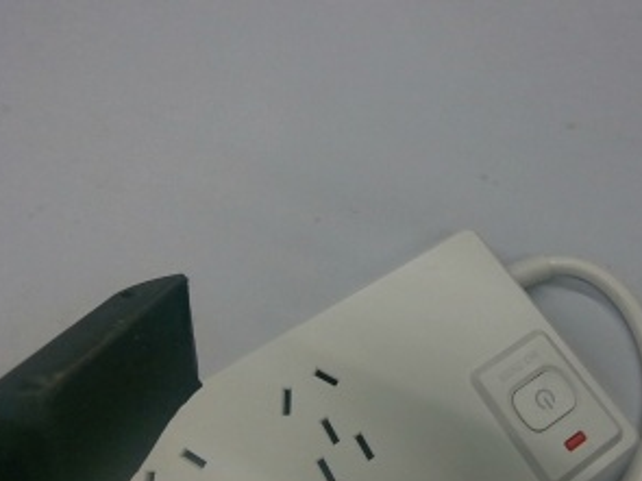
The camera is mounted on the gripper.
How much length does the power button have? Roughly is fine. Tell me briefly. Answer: The longest visible dimension of the power button is 2 cm.
